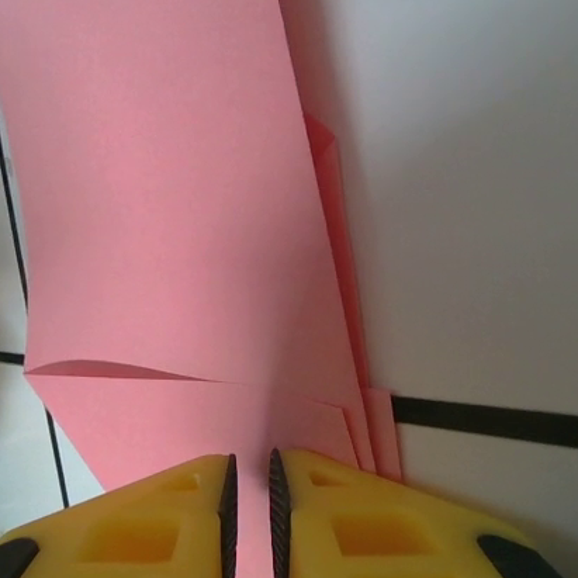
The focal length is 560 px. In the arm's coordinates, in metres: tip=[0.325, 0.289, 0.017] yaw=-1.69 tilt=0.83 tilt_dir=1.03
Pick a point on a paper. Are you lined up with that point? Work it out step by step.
Paper: pixel (161, 186)
Spot straight below the gripper: (276, 470)
Error right in the image: about -0.027 m
Error up in the image: about 0.049 m
Image right, in the arm's axes = (cos(yaw), sin(yaw)) = (cos(-1.69), sin(-1.69)) = (-0.119, -0.993)
Image up, in the arm's axes = (-sin(yaw), cos(yaw)) = (0.993, -0.119)
Move = error right * image right + error up * image up = -0.027 * (-0.119, -0.993) + 0.049 * (0.993, -0.119) = (0.052, 0.021) m
New position = tip + move = (0.325, 0.289) + (0.052, 0.021) = (0.377, 0.310) m
Distance to move = sqrt(0.052^2 + 0.021^2) = 0.056 m
Lined up (within 0.02 m)? 0.056 >= 0.02, so no
